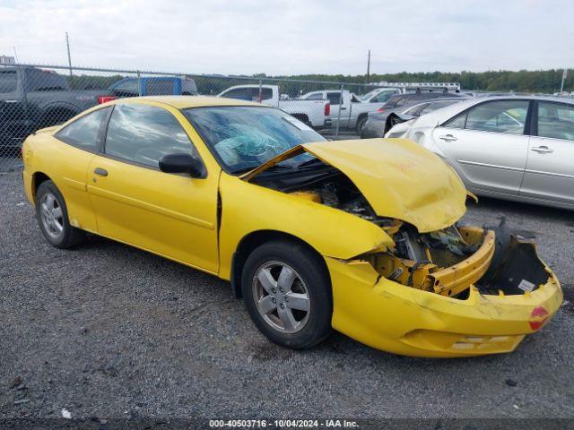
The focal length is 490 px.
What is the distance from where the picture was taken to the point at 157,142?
12.4 feet

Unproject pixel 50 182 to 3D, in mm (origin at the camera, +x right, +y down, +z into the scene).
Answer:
(-2203, -305, 4594)

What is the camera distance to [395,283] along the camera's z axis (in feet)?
8.61

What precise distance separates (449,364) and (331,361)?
2.30 ft

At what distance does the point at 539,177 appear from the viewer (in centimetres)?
576

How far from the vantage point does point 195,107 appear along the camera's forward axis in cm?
390

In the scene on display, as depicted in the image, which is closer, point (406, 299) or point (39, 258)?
point (406, 299)

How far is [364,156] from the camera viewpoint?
123 inches

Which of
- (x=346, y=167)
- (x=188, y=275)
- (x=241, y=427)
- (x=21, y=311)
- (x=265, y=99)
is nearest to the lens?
(x=241, y=427)

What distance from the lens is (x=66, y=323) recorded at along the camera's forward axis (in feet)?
10.9

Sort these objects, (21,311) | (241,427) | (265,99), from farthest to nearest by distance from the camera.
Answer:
(265,99) > (21,311) > (241,427)

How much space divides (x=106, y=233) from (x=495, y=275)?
3066mm

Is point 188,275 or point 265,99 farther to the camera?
point 265,99

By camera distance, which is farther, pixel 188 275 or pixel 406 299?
pixel 188 275

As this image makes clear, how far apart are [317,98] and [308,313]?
13.7 metres

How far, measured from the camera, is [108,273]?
4168 mm

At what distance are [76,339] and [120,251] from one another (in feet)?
5.34

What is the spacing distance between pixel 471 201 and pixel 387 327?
15.8ft

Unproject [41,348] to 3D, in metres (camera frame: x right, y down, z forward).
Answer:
(-1.51, 0.82, 3.02)

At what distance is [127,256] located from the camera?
4.55 meters

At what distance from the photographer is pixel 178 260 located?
365 centimetres

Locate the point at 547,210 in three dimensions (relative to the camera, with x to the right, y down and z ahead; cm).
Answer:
(344, -7, 651)

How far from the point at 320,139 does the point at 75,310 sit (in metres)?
2.42
